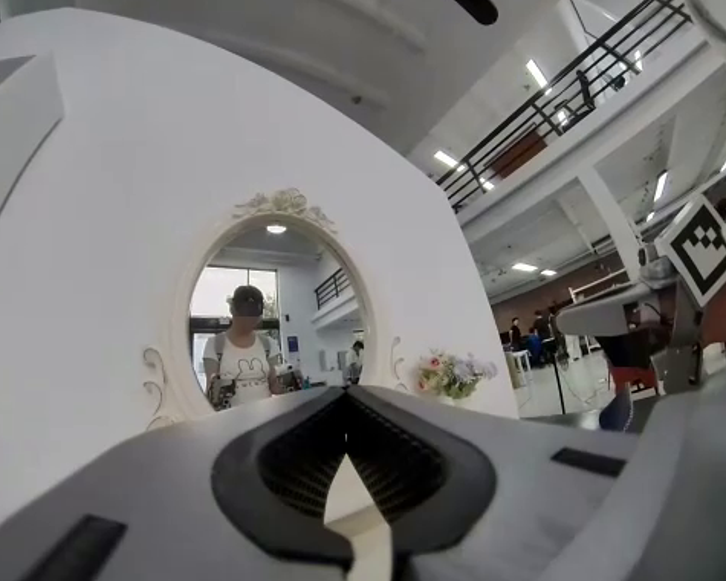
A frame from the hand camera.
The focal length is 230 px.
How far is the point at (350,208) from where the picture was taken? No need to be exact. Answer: 80 cm
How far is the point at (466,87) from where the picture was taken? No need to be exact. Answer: 325 cm
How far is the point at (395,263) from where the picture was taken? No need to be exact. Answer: 82 cm
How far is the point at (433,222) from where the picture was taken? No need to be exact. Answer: 113 cm
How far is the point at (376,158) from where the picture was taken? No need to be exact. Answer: 108 cm
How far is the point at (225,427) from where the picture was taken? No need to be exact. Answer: 7 cm
